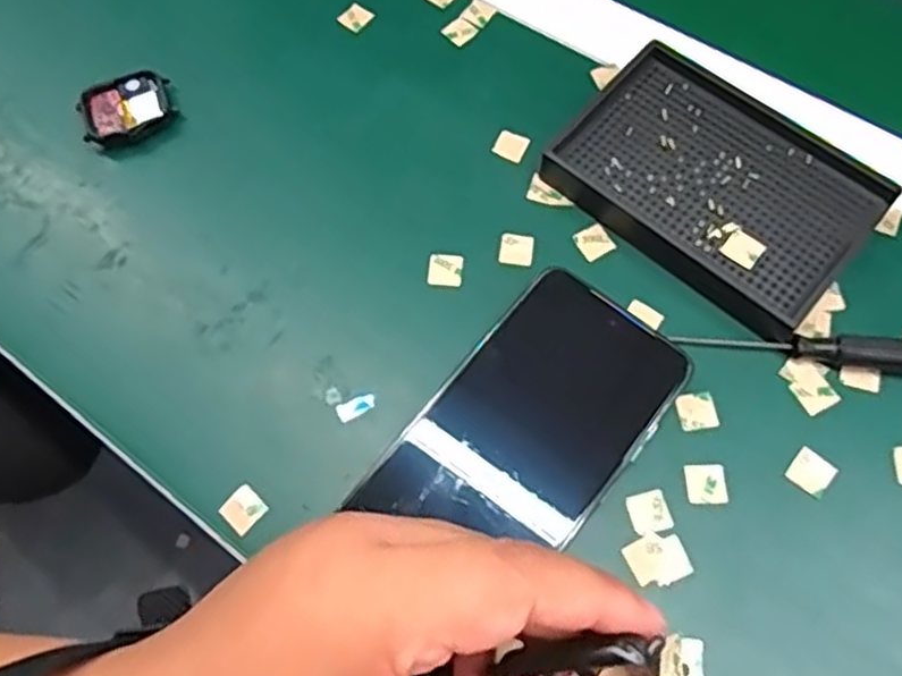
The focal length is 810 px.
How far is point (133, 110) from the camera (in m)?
0.422
